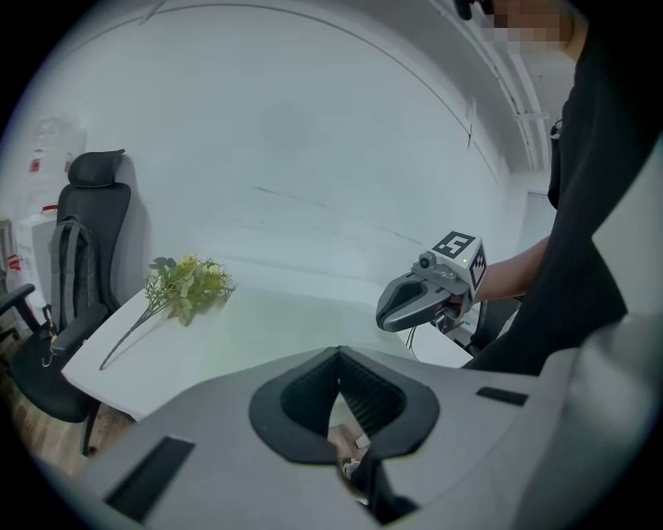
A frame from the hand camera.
Prompt: I'm trying to figure out if the point at (208,297) or the point at (377,260) is closer to the camera. Which? Format: JSON
Response: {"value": "point at (208,297)"}

Prompt: How far is the point at (212,163) from the point at (377,260)? Use centimetres. Format: JSON
Response: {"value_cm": 90.6}

Prompt: Tell me the distance from the camera to the point at (330,123). Use centimetres. Format: JSON
Response: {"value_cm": 54.7}

